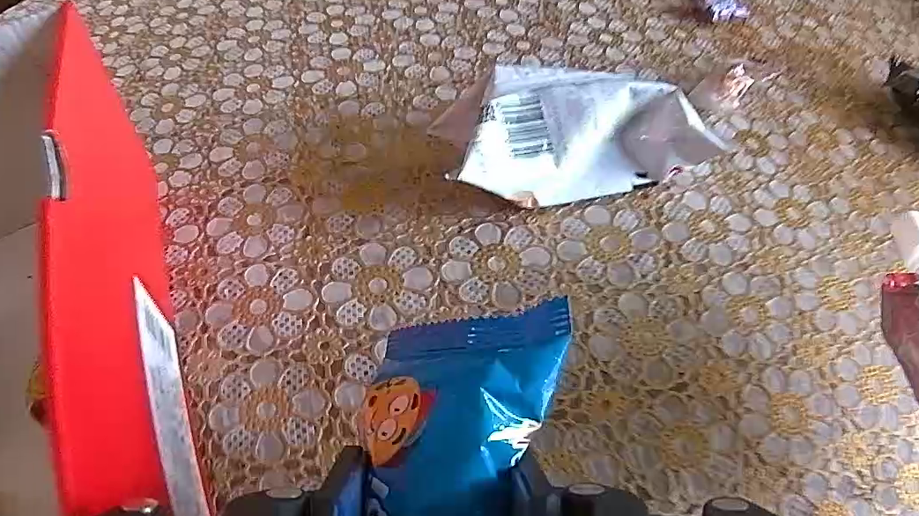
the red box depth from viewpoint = 17.4 cm
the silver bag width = 5.5 cm
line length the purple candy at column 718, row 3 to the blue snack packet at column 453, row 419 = 34.1 cm
